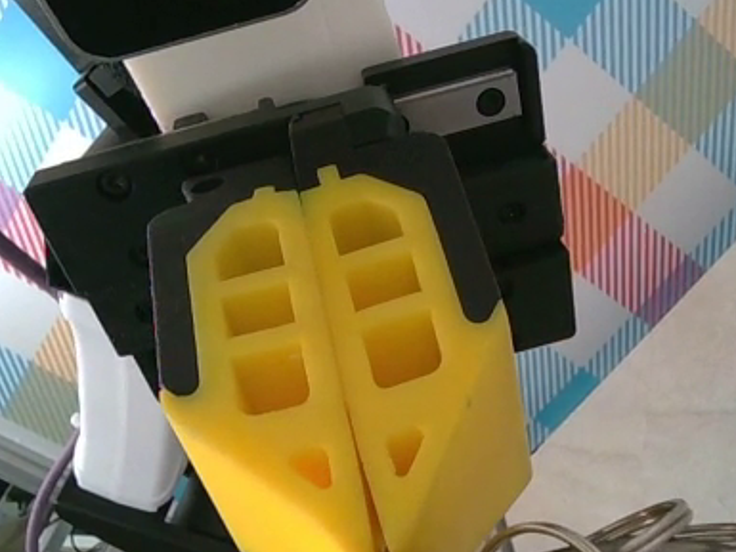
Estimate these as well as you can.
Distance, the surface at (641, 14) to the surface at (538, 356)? That's roughly 0.377 m.
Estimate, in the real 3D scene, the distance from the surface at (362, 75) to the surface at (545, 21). Roughly 0.626 m.
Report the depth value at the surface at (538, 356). I'd say 0.865 m.
